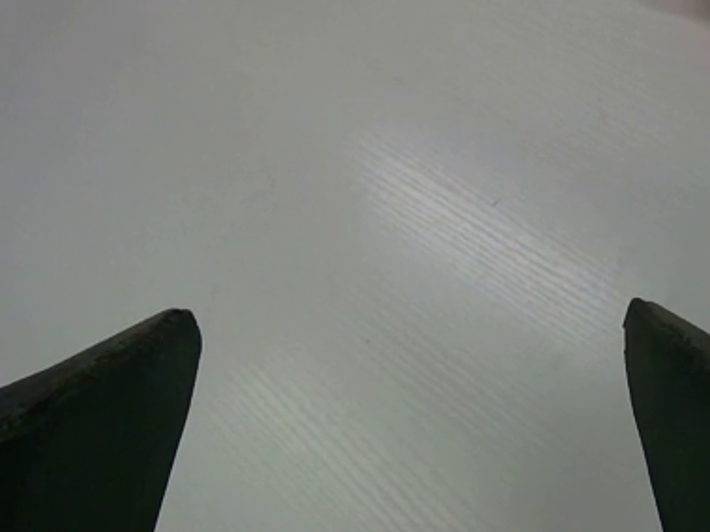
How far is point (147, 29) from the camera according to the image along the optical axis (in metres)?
0.502

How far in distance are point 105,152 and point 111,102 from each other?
3.6cm

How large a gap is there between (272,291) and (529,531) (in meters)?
0.180

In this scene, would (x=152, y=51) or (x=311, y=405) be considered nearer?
(x=311, y=405)

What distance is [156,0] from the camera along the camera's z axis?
505 mm

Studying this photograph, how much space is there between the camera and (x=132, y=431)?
122 mm

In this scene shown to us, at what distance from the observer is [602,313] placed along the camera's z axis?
330 mm

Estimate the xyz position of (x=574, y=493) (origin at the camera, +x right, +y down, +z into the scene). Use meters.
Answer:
(0.095, 0.099, 0.318)

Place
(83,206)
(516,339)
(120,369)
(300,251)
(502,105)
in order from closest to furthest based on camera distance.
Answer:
(120,369) < (516,339) < (502,105) < (300,251) < (83,206)

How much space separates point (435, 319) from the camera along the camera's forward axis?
0.365 metres

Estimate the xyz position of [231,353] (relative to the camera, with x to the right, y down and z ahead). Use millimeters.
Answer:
(-66, 47, 412)

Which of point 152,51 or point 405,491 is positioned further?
point 152,51

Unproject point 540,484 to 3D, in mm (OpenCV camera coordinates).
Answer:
(82, 96, 325)

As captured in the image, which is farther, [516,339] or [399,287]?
[399,287]

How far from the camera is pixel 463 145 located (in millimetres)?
380

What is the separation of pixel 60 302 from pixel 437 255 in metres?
0.246

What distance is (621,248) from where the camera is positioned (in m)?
0.332

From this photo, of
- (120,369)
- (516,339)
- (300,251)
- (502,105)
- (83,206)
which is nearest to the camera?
(120,369)

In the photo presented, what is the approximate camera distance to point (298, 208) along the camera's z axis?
1.363 ft

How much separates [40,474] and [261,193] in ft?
1.115

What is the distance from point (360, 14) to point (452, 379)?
0.219 meters

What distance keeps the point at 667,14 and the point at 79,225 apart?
36.8 centimetres

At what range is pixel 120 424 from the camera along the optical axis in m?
0.118
